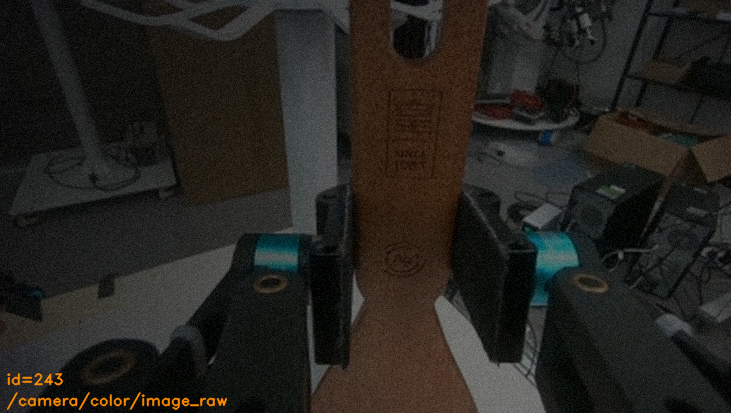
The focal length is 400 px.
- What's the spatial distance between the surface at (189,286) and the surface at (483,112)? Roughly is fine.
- About 2.6 metres.
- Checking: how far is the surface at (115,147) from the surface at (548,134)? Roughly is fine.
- About 2.7 metres.
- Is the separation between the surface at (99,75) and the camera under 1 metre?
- No.
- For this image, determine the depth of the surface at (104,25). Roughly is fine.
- About 2.0 metres.
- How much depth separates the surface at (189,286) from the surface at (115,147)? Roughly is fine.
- About 1.6 metres.
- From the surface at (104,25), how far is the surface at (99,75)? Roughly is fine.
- About 0.3 metres.
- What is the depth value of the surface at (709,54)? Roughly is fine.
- About 2.5 metres.
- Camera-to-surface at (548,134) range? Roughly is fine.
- About 2.8 metres.
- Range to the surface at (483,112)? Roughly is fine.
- About 2.9 metres.
